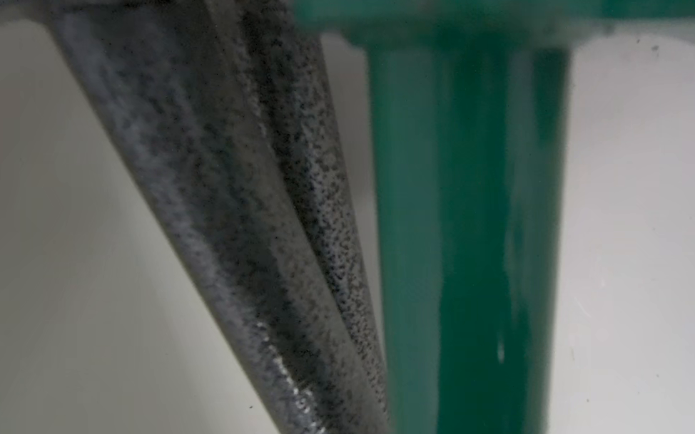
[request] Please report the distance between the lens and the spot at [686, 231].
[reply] 12 cm
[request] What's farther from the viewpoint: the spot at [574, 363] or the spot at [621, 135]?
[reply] The spot at [574, 363]
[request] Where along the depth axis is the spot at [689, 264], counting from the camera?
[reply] 12 cm
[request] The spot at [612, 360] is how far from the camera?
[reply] 14 cm
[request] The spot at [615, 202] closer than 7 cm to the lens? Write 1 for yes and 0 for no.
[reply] 0
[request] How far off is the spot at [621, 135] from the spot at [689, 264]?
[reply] 4 cm
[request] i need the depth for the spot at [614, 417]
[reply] 14 cm
